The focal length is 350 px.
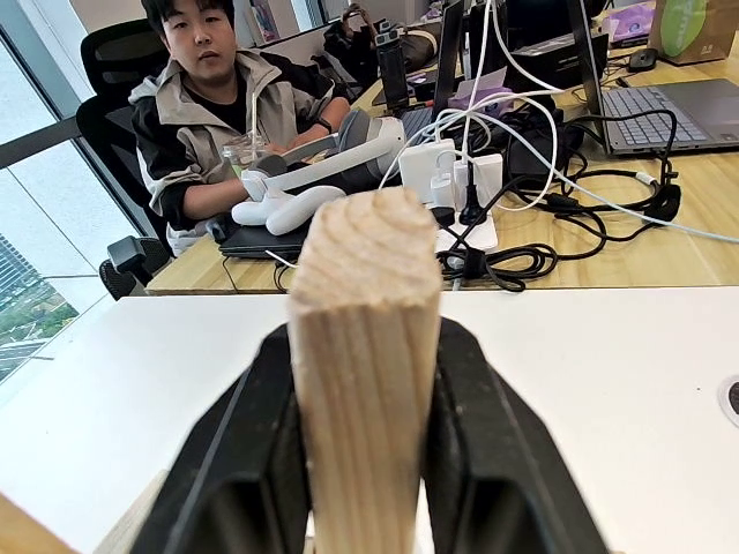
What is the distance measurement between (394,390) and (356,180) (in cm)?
57.1

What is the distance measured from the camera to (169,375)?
398 mm

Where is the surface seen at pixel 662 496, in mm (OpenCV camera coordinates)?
(176, 119, 208)

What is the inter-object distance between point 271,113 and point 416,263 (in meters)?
1.10

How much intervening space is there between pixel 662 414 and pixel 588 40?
514 millimetres

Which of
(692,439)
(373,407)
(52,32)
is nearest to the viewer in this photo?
(373,407)

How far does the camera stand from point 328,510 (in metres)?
0.07

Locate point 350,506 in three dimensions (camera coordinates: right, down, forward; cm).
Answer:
(-0.4, 4.3, 7.3)

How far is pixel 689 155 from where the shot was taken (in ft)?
1.65

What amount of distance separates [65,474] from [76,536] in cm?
7.7

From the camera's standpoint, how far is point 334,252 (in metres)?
0.07

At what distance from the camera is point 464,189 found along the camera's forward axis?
453 mm

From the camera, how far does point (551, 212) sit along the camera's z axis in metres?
0.48

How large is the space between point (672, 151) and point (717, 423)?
0.48m

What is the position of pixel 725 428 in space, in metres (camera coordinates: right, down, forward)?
(0.234, 0.085, 0.226)

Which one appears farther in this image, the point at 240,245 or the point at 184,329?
the point at 240,245

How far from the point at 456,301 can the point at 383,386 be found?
329 mm

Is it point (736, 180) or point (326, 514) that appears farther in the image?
point (736, 180)

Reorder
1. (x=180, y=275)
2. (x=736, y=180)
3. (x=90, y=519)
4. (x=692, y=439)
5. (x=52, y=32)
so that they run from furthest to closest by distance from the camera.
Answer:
(x=52, y=32) > (x=180, y=275) > (x=736, y=180) > (x=90, y=519) > (x=692, y=439)

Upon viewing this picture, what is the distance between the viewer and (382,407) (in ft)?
0.21

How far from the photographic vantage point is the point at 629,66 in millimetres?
864

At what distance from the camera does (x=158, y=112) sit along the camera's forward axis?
0.86 meters

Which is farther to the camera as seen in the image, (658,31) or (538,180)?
(658,31)
